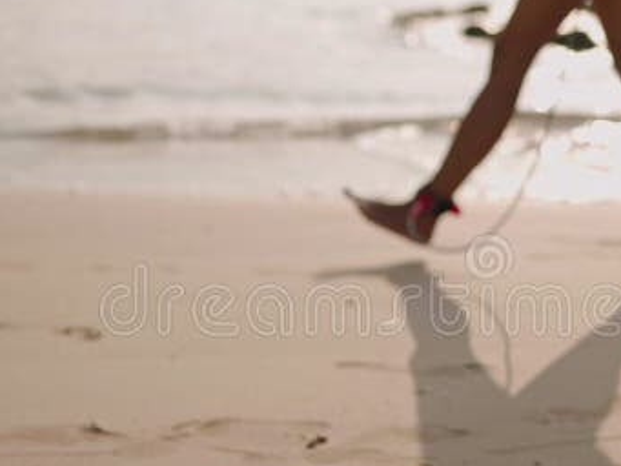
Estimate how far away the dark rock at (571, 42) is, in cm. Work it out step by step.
Endpoints: (555, 35), (596, 46)
True span: about 33.9 cm
Span in pixels = sqrt((596 - 555)^2 + (46 - 35)^2) = 42 px
Focal length: about 1500 px
Distance = focal length * true span / span in pixels = 1500 * 33.9 / 42 = 1210.7 cm
